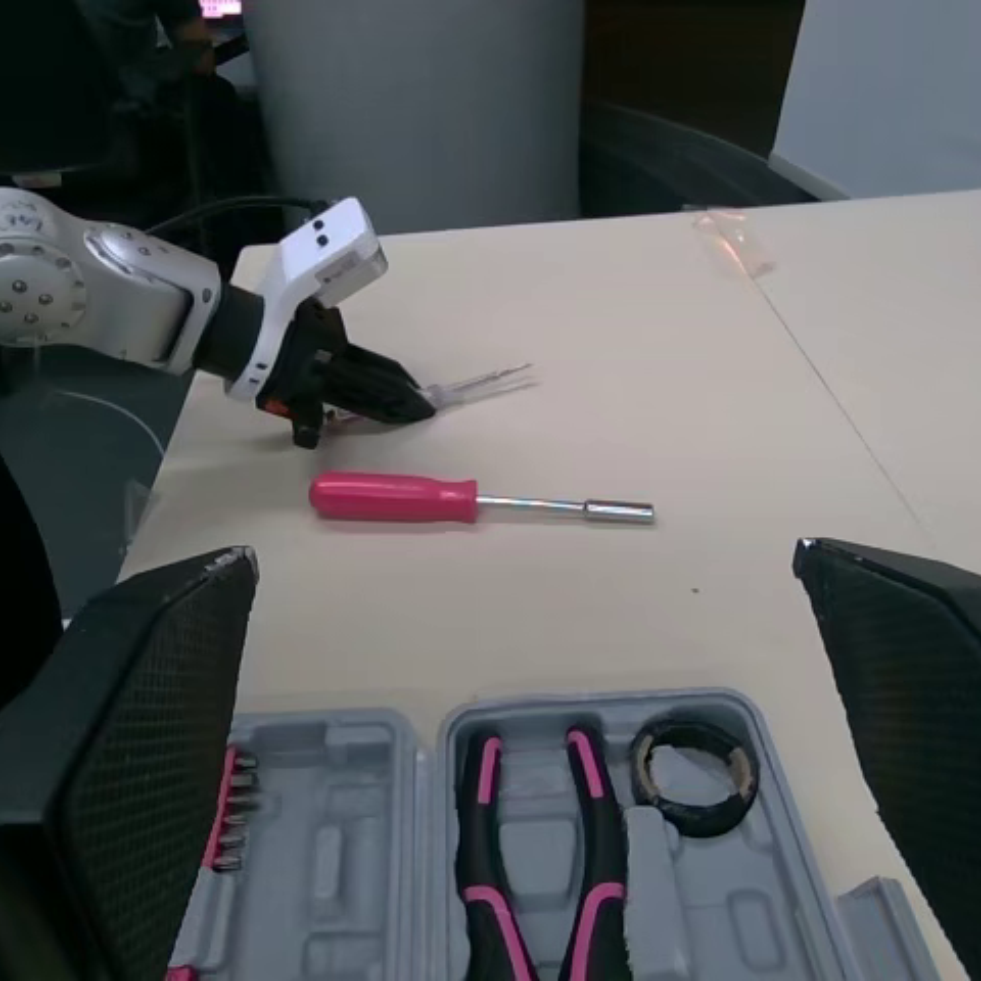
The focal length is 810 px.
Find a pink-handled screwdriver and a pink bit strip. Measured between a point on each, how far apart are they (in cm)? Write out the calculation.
Pink-handled screwdriver: at (338, 495), depth ≈ 42.0 cm
Pink bit strip: at (479, 894), depth ≈ 25.2 cm
Gap across the image ≈ 14.3 cm
Depth gap = 42.0 - 25.2 = 16.8 cm
Total distance = sqrt(gap across the image^2 + depth gap^2) = sqrt(14.3^2 + 16.8^2) = 22.1 cm
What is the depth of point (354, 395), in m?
0.46
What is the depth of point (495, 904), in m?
0.25
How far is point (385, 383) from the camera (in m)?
0.46
